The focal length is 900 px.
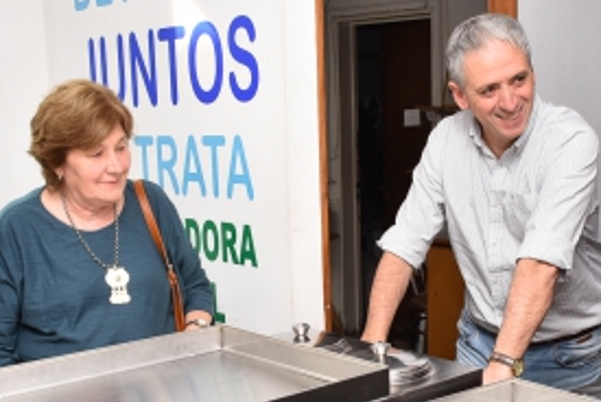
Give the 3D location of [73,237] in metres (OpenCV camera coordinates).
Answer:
(-0.48, 0.08, 2.01)

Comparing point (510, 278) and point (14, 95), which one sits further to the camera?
point (14, 95)

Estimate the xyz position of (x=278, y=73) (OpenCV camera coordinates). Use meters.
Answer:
(-0.05, -0.34, 2.49)

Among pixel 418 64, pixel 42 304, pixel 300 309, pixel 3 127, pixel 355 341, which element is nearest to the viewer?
pixel 355 341

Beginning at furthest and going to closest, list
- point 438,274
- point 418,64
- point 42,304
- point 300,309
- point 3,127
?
1. point 418,64
2. point 438,274
3. point 3,127
4. point 300,309
5. point 42,304

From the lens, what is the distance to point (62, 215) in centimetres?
203

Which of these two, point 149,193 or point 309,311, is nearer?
point 149,193

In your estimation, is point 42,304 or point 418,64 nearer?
point 42,304

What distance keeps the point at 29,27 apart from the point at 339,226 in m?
2.97

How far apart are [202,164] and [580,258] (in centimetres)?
120

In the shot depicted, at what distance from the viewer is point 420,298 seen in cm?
511

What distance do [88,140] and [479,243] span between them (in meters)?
0.91

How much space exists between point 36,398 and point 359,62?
15.0 feet

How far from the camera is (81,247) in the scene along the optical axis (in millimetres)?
2012

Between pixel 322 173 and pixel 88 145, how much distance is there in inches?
31.1

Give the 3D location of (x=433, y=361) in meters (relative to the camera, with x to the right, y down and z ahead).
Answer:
(0.24, 0.29, 1.61)

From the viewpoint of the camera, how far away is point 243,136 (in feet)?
8.61

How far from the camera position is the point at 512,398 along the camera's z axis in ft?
4.40

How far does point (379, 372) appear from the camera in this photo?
1418mm

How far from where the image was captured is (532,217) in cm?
192

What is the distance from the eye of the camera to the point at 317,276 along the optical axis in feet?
8.51

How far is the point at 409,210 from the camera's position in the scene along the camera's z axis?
2198 mm

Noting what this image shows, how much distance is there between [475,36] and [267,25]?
2.41 feet
